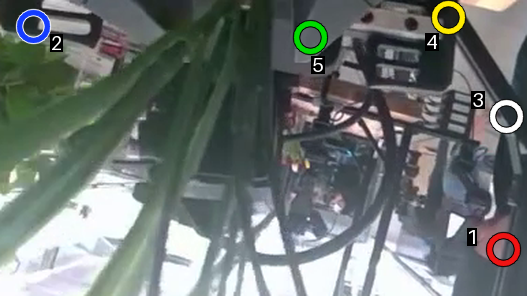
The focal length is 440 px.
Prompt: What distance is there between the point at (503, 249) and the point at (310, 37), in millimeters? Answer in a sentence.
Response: Going straight from the point at (503, 249) to the point at (310, 37) covers 474 millimetres.

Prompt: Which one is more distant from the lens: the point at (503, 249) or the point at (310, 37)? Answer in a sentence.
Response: Between the point at (310, 37) and the point at (503, 249), the one that lies farther from the camera is the point at (503, 249).

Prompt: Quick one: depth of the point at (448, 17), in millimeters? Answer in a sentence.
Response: Seen from the camera, the point at (448, 17) lies at a depth of 182 millimetres.

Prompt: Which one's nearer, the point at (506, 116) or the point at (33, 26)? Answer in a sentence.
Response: Comparing the point at (506, 116) and the point at (33, 26), the smaller distance from the camera belongs to the point at (33, 26).

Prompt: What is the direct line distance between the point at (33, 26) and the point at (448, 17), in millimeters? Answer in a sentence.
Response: A string stretched from the point at (33, 26) to the point at (448, 17) would measure 173 millimetres.

